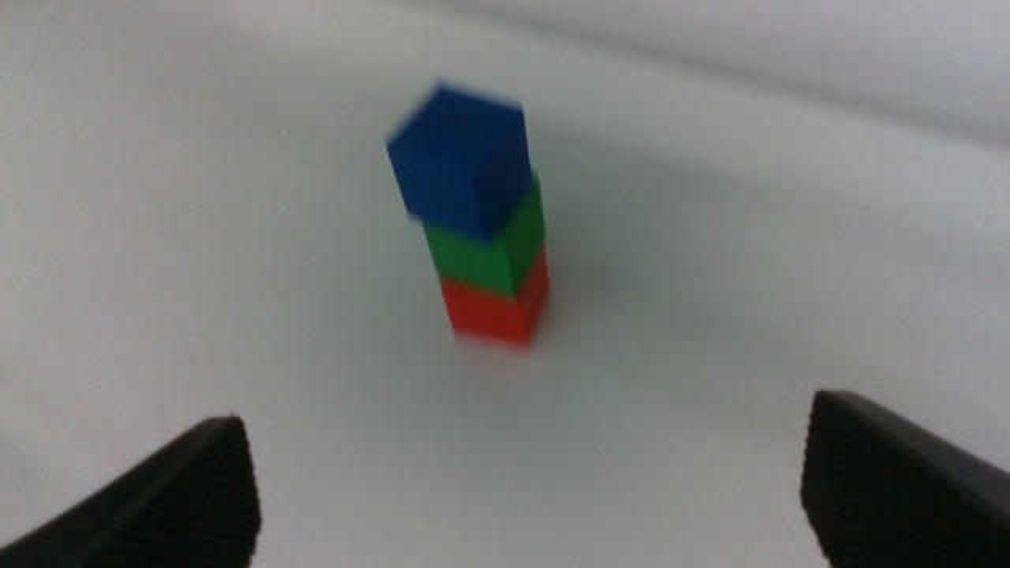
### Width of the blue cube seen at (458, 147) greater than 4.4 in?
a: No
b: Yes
a

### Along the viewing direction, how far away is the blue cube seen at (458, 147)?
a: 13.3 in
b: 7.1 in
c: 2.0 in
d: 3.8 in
a

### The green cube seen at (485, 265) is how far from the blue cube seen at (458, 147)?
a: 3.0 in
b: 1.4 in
a

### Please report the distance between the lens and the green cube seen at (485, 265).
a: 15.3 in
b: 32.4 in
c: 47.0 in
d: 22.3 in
a

